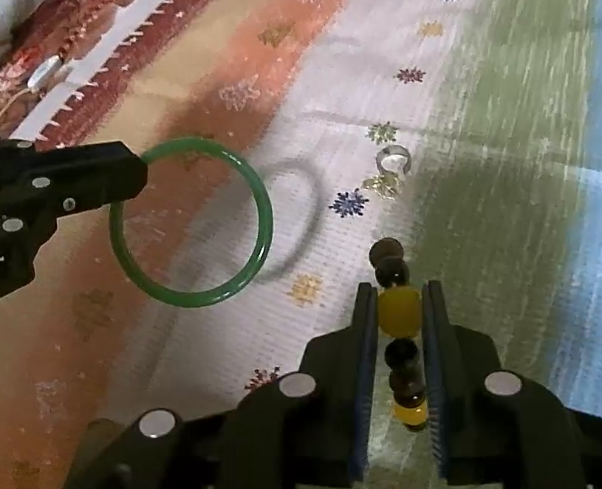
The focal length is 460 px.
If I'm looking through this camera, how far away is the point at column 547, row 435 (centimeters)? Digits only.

6.2

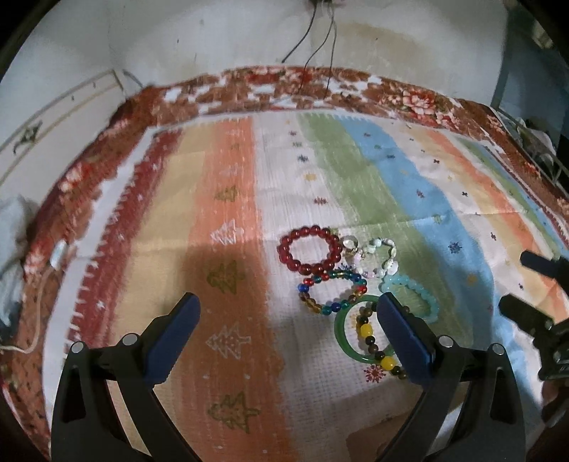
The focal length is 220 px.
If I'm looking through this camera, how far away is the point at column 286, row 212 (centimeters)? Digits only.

29.6

